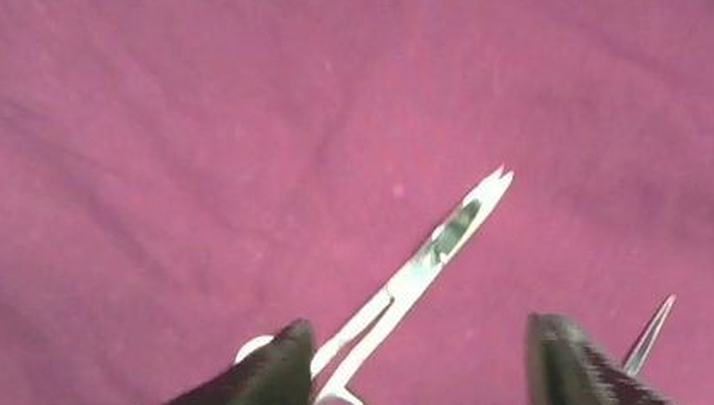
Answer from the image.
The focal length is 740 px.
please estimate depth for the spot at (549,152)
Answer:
27.4 cm.
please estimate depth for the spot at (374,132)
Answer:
28.0 cm.
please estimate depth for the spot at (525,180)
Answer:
27.7 cm.
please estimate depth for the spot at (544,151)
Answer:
27.4 cm.
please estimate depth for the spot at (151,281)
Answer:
29.6 cm.
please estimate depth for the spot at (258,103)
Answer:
28.3 cm.
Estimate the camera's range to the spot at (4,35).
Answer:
28.9 cm.
